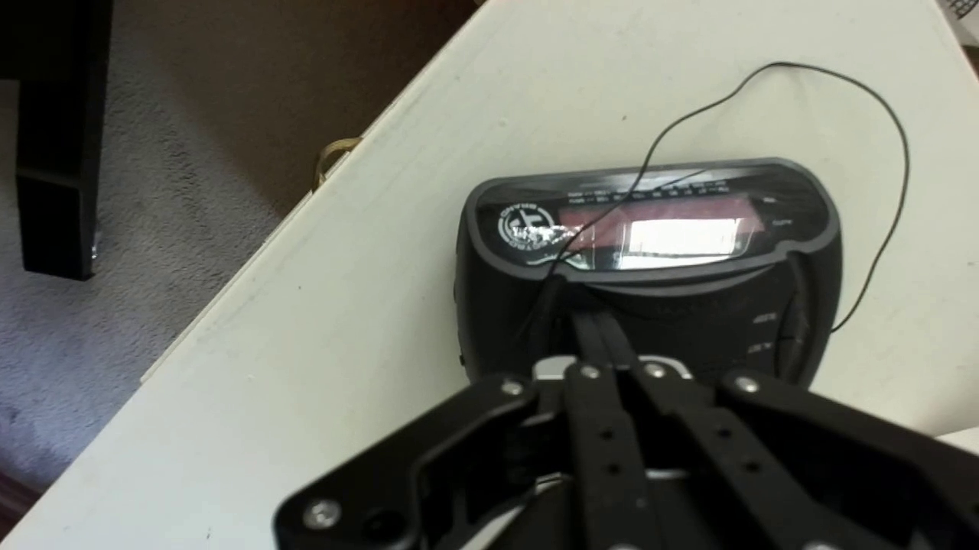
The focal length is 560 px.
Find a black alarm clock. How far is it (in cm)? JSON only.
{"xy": [708, 262], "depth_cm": 18.5}
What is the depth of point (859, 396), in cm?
27.4
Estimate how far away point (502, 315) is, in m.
0.18
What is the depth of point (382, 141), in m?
0.19
